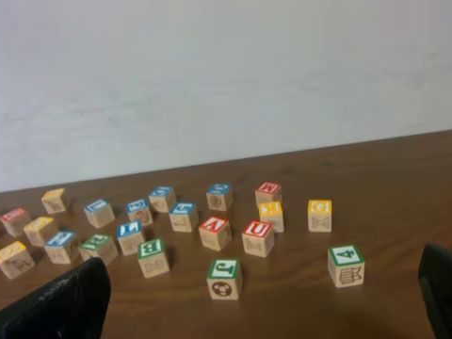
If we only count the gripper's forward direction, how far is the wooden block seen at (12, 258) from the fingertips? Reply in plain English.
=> It's 22.6 cm.
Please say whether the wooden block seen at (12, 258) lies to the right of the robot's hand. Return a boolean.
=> false
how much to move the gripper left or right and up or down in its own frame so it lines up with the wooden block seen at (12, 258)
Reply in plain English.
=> Shift 30.9 cm left and 19.2 cm down.
